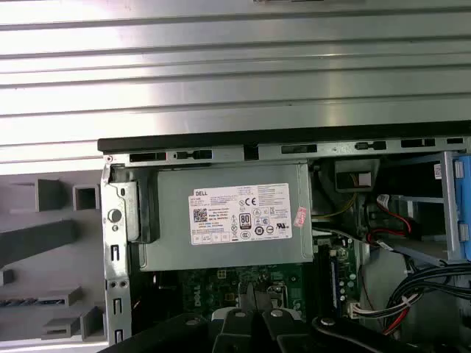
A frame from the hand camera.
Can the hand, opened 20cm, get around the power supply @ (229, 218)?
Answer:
yes
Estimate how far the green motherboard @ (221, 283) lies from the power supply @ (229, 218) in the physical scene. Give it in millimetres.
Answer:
168mm
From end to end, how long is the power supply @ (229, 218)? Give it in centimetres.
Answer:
11.2cm
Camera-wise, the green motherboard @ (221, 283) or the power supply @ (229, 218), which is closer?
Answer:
the power supply
